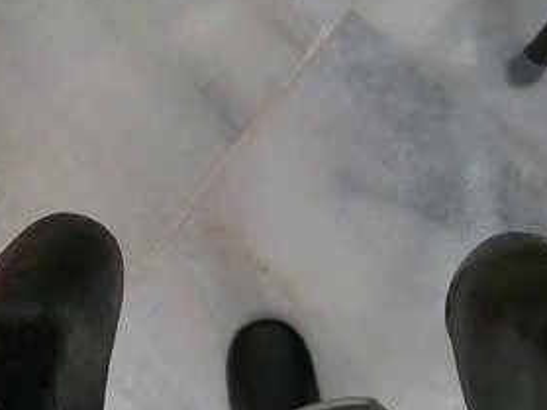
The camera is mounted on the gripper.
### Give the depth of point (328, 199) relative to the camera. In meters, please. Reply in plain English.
The camera depth at point (328, 199) is 0.651 meters.

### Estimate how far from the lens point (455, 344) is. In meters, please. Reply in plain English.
Point (455, 344) sits 0.104 meters from the camera.

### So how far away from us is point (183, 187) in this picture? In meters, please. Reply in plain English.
Point (183, 187) has a depth from the camera of 0.645 meters.

